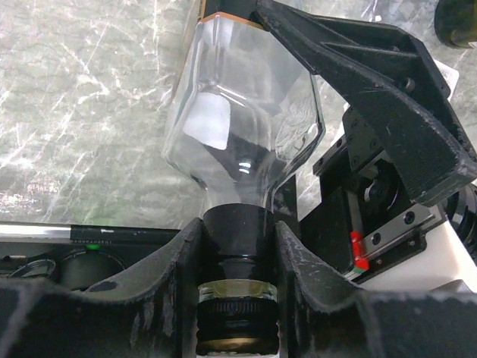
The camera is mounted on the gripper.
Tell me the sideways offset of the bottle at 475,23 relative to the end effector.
23.5 cm right, roughly.
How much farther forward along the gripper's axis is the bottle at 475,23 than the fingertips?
Approx. 26.9 cm.
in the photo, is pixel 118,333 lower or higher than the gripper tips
Pixel 118,333 is lower in the photo.
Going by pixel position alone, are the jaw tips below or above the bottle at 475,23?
The jaw tips appear below the bottle at 475,23 in the image.
